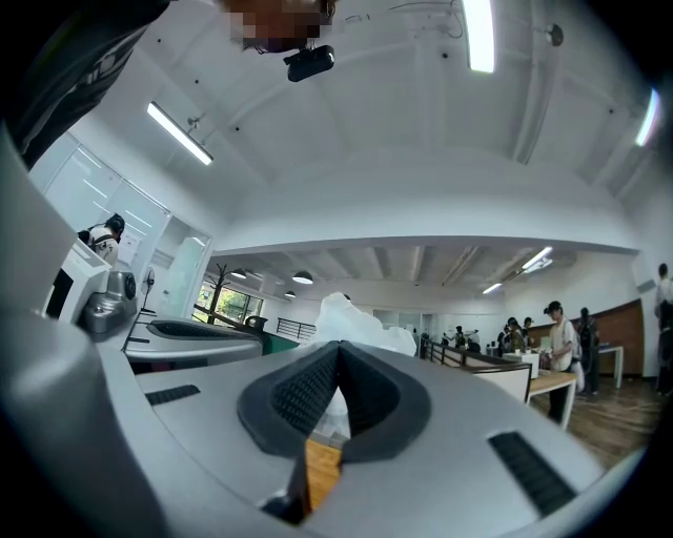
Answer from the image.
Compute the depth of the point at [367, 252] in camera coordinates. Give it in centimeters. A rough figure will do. 473 centimeters
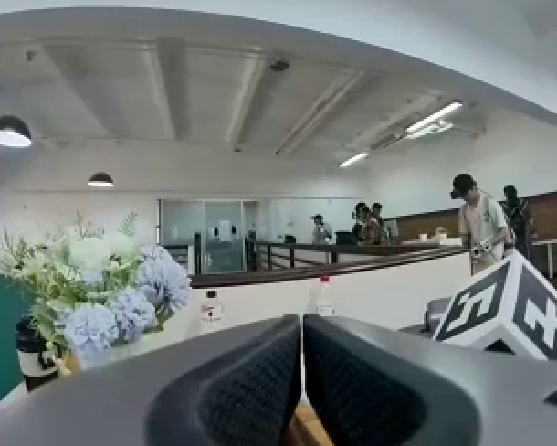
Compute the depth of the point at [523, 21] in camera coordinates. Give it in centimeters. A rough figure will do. 192 centimeters
